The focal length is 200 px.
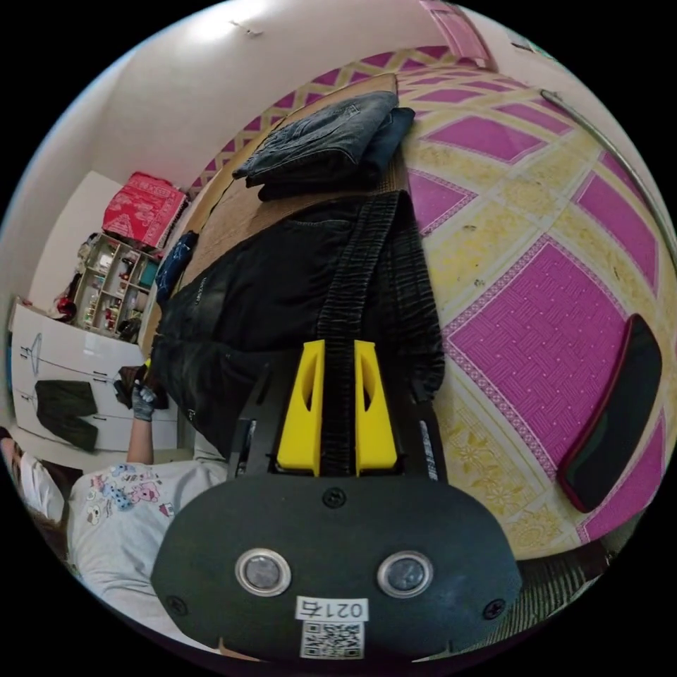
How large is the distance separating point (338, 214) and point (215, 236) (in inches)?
25.33

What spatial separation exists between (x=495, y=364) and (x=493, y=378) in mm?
13

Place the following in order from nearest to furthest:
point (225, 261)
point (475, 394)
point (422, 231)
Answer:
point (475, 394) < point (422, 231) < point (225, 261)

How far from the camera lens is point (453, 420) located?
163mm

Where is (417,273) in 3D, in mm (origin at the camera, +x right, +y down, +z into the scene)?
(77, -72, 186)

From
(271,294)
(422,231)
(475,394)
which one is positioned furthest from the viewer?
(271,294)

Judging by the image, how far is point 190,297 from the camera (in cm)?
58.7

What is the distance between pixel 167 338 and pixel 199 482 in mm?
553

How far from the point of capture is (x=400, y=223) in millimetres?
217

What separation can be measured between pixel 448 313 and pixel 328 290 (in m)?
0.140

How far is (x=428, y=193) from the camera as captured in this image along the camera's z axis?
220 millimetres

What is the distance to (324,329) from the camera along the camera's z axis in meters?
0.219

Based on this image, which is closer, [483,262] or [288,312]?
[483,262]

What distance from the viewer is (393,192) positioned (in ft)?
0.687

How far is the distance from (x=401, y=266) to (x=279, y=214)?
35.8cm

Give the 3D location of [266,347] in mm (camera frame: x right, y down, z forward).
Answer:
(-106, 4, 272)

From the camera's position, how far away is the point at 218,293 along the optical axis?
17.18 inches

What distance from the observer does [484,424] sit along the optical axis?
0.146 metres

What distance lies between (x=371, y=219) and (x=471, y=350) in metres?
0.195

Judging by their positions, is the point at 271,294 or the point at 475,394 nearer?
the point at 475,394

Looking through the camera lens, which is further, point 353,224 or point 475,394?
point 353,224

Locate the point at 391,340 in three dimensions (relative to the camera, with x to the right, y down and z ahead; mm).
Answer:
(48, -4, 186)

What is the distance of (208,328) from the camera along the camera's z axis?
0.424 metres
